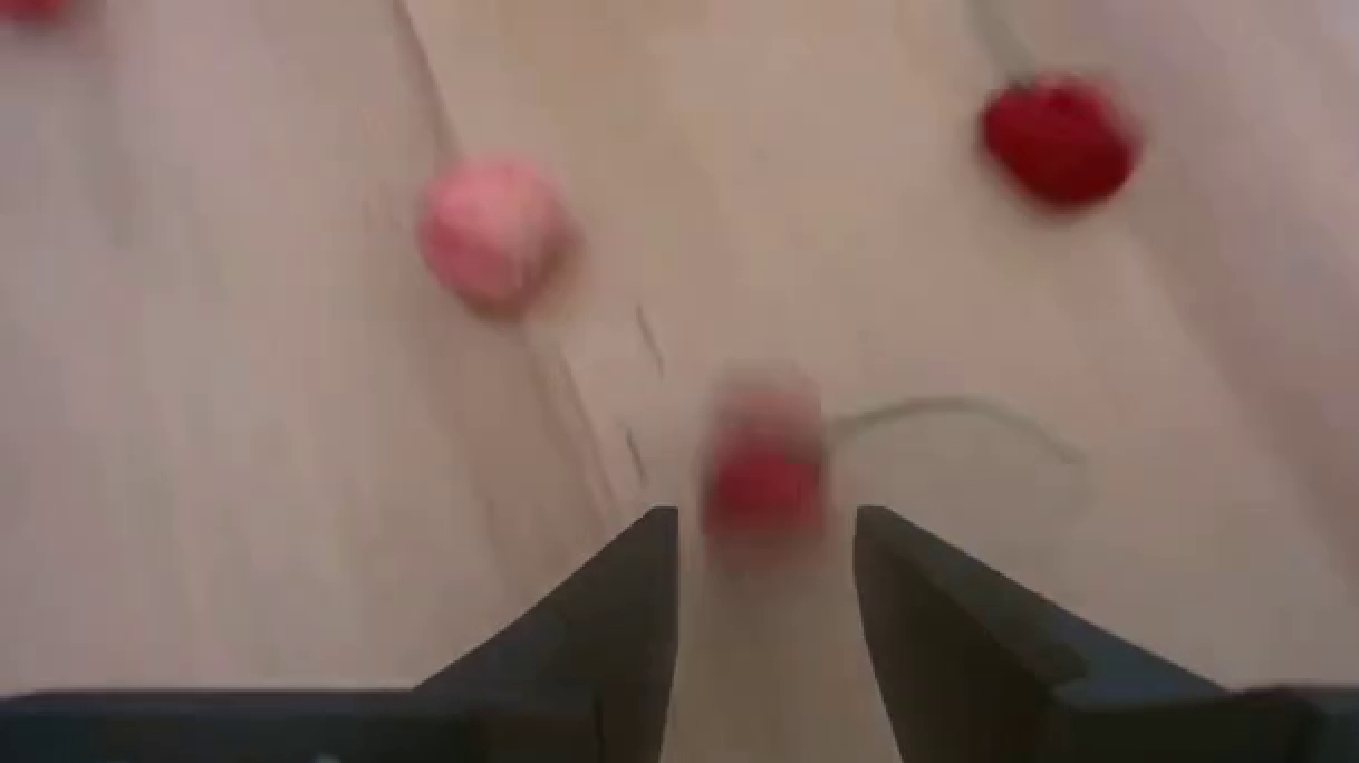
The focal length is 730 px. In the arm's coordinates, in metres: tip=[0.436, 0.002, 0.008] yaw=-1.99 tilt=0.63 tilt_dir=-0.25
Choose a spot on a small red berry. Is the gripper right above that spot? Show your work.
Small red berry: pixel (764, 474)
Going straight down, the gripper lands at: (782, 539)
Error right in the picture ~ -0.003 m
Error up in the picture ~ 0.011 m
Picture right, in the arm's axes = (cos(yaw), sin(yaw)) = (cos(-1.99), sin(-1.99)) = (-0.407, -0.913)
Picture up, in the arm's axes = (-sin(yaw), cos(yaw)) = (0.913, -0.407)
Move = error right * picture right + error up * picture up = -0.003 * (-0.407, -0.913) + 0.011 * (0.913, -0.407) = (0.011, -0.002) m
Target = tip + move = (0.436, 0.002) + (0.011, -0.002) = (0.447, 0.000) m
Length of the move = sqrt(0.011**2 + (-0.002)**2) = 0.011 m
Lined up (within 0.02 m)? 0.011 < 0.02, so yes
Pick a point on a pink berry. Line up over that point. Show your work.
Pink berry: pixel (492, 228)
Going straight down, the gripper lands at: (782, 539)
Error right in the picture ~ -0.048 m
Error up in the picture ~ 0.051 m
Picture right, in the arm's axes = (cos(yaw), sin(yaw)) = (cos(-1.99), sin(-1.99)) = (-0.407, -0.913)
Picture up, in the arm's axes = (-sin(yaw), cos(yaw)) = (0.913, -0.407)
Move = error right * picture right + error up * picture up = -0.048 * (-0.407, -0.913) + 0.051 * (0.913, -0.407) = (0.066, 0.023) m
Target = tip + move = (0.436, 0.002) + (0.066, 0.023) = (0.502, 0.025) m
Length of the move = sqrt(0.066**2 + 0.023**2) = 0.070 m
Lined up already (within 0.02 m)? 0.070 >= 0.02, so no
